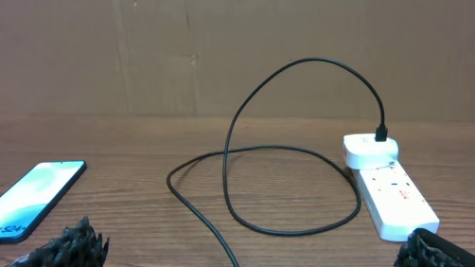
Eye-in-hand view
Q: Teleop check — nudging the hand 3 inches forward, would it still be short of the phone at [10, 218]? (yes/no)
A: Yes
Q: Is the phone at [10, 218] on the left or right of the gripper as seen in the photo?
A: Left
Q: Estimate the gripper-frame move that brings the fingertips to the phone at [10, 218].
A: 11.6 inches to the left, 6.8 inches down, 8.2 inches forward
